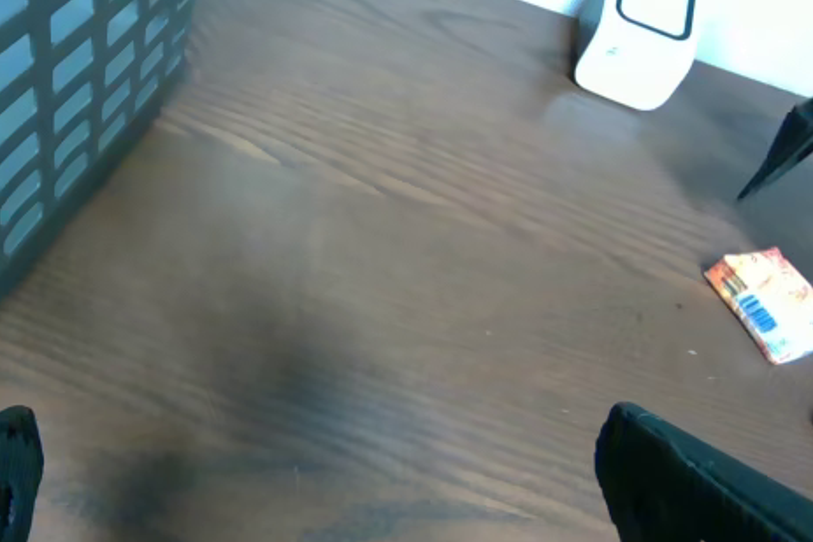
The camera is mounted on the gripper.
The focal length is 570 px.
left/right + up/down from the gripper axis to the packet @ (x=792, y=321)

11.7 in right, 5.3 in down

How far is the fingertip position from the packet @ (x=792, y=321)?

15.7 in

